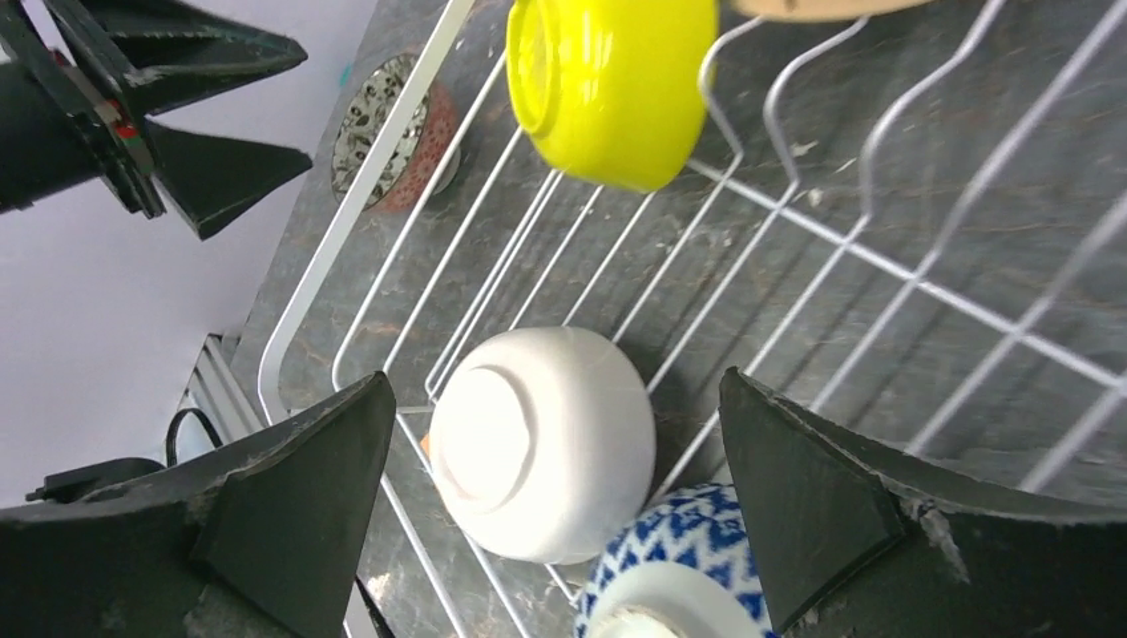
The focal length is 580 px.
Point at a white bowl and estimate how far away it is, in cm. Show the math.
Position in the image: (541, 424)
Endpoints: (542, 328), (542, 561)
Span in pixels = 561 - 328 = 233 px
Physical span ≈ 9.6 cm
Distance from the camera = focal length · physical span / span in pixels = 580 · 9.6 / 233 = 23.9 cm
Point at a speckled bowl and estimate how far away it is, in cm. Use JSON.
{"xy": [424, 142], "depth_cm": 36.4}
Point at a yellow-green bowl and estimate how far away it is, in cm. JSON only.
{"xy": [604, 60], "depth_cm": 19.8}
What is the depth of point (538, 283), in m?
0.345
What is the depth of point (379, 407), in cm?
13.6
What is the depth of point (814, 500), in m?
0.093
